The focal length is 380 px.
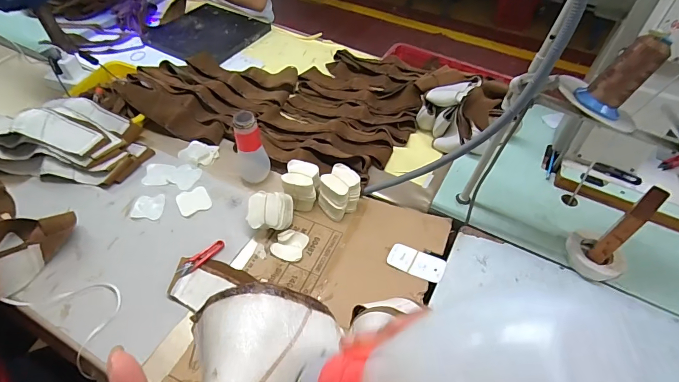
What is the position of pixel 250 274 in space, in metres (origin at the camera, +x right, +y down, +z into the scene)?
(-0.167, 0.155, 0.704)

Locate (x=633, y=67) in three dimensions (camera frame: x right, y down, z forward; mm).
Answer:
(390, -164, 501)

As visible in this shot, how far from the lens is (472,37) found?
2536mm

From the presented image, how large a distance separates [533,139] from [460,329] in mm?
561

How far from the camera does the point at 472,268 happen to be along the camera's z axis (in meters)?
0.686

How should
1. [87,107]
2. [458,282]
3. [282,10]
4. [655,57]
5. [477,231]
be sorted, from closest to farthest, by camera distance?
1. [655,57]
2. [458,282]
3. [477,231]
4. [87,107]
5. [282,10]

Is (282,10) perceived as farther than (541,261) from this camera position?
Yes

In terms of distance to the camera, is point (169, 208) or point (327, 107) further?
point (327, 107)

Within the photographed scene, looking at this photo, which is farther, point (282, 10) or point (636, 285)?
point (282, 10)

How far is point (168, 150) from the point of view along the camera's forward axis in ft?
2.964

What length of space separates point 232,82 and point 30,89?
0.700m

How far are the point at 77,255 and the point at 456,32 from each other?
2596 millimetres

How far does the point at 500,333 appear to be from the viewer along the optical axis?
0.609 meters

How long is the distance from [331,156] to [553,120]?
1.890ft

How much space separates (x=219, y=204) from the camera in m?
0.814

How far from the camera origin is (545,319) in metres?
0.626

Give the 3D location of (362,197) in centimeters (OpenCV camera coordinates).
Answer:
(5.1, 1.4, 83.2)

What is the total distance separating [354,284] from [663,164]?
0.794 m

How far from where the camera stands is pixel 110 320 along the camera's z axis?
25.75 inches

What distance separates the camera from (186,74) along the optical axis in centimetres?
102.1

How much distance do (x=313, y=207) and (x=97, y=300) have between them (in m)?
0.428

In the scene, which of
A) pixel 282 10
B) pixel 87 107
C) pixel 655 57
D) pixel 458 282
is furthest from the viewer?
pixel 282 10

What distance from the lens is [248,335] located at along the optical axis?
0.789 feet
